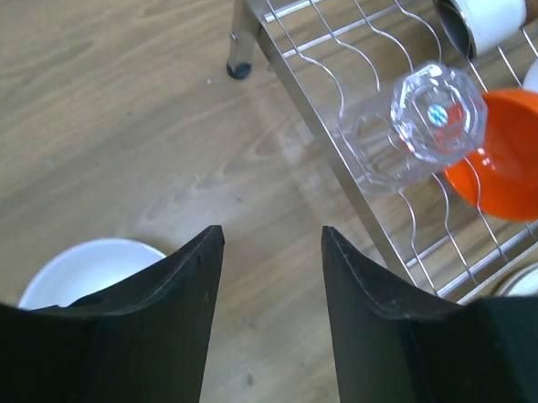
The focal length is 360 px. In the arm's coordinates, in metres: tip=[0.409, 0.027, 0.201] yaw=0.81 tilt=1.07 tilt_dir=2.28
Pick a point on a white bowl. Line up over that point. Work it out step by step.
White bowl: pixel (94, 265)
Where the gripper would land: (245, 247)
Offset right in the image ≈ -0.113 m
Offset up in the image ≈ -0.015 m
Image right, in the arm's axes = (cos(yaw), sin(yaw)) = (cos(0.81), sin(0.81)) = (0.689, 0.724)
Image up, in the arm's axes = (-sin(yaw), cos(yaw)) = (-0.724, 0.689)
Move = offset right × image right + offset up × image up = -0.113 × (0.689, 0.724) + (-0.015) × (-0.724, 0.689) = (-0.067, -0.092) m
New position = tip + move = (0.409, 0.027) + (-0.067, -0.092) = (0.342, -0.065) m
Distance to move = √((-0.067)² + (-0.092)²) = 0.114 m
Lined up before moving (within 0.02 m)? 0.114 ≥ 0.02, so no
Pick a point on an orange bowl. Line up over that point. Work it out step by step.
Orange bowl: pixel (524, 163)
Where the gripper would land: (245, 247)
Offset right in the image ≈ 0.213 m
Offset up in the image ≈ 0.063 m
Image right, in the arm's axes = (cos(yaw), sin(yaw)) = (cos(0.81), sin(0.81)) = (0.689, 0.724)
Image up, in the arm's axes = (-sin(yaw), cos(yaw)) = (-0.724, 0.689)
Move = offset right × image right + offset up × image up = 0.213 × (0.689, 0.724) + 0.063 × (-0.724, 0.689) = (0.101, 0.198) m
New position = tip + move = (0.409, 0.027) + (0.101, 0.198) = (0.510, 0.225) m
Distance to move = √(0.101² + 0.198²) = 0.222 m
Lined up before moving (within 0.02 m)? 0.222 ≥ 0.02, so no
